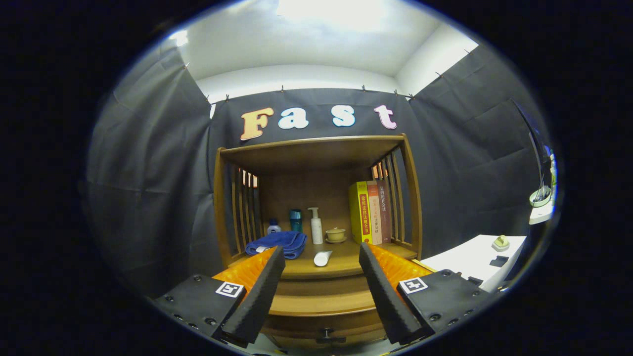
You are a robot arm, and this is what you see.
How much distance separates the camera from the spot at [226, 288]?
0.060 m from the camera.
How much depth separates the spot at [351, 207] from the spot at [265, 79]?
It's 0.961 m deeper.
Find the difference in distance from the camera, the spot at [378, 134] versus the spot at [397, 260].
Close to 1.329 m.
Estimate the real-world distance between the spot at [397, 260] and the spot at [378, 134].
Roughly 1.549 m in a straight line.
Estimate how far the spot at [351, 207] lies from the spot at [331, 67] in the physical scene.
Close to 2.585 m.
